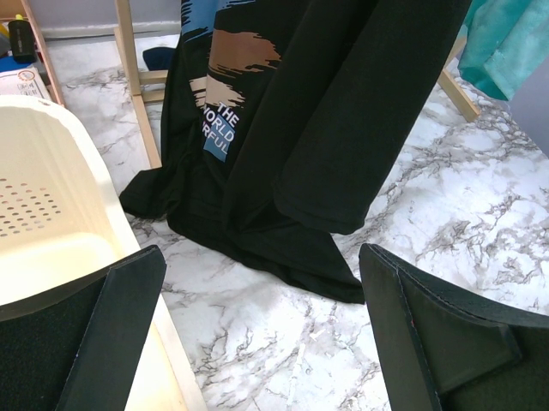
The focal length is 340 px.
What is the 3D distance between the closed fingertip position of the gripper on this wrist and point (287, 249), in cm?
26.7

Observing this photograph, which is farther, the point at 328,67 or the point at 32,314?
the point at 328,67

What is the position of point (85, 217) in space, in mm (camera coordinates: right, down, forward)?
(-195, 7, 339)

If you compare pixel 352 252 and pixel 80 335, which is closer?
pixel 80 335

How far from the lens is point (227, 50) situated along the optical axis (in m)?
0.336

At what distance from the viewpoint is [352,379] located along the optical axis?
0.375 metres

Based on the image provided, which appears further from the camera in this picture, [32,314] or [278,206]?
[278,206]

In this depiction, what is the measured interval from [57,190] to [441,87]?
2.310 feet

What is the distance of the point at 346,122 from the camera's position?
0.231 m

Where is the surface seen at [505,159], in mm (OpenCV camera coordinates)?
(431, -95, 629)

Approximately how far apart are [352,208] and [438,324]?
0.192 metres

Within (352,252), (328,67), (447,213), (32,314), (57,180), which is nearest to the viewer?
(32,314)

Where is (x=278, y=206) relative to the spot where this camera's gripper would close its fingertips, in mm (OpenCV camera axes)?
(8, -21, 115)

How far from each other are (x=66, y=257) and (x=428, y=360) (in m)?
0.374

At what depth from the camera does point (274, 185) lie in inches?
10.69

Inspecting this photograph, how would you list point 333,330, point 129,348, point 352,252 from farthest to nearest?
point 352,252
point 333,330
point 129,348

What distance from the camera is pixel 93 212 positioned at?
0.316 metres

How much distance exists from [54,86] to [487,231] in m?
0.634

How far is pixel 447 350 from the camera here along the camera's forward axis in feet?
0.248

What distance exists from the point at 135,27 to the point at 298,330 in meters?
0.542

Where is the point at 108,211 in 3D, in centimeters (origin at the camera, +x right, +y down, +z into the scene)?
(-11.6, 0.1, 22.9)

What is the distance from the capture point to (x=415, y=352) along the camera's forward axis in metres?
0.092

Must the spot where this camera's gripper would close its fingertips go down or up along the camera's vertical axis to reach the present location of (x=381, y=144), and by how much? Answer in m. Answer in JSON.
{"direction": "up", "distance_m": 0.066}

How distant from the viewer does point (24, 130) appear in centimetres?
23.3

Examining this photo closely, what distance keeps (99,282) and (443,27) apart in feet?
0.721

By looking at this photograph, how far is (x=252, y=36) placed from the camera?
0.317 metres

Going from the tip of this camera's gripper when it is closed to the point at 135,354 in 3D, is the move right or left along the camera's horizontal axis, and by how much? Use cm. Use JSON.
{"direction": "left", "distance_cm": 4.3}
